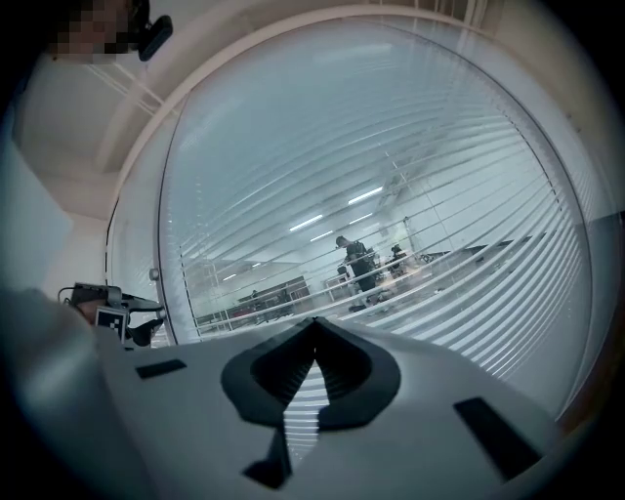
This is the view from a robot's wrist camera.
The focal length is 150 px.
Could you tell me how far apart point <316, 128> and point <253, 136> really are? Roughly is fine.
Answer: approximately 132 millimetres
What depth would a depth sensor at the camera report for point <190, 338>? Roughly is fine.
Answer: approximately 229 millimetres
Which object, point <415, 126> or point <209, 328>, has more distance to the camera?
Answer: point <209, 328>
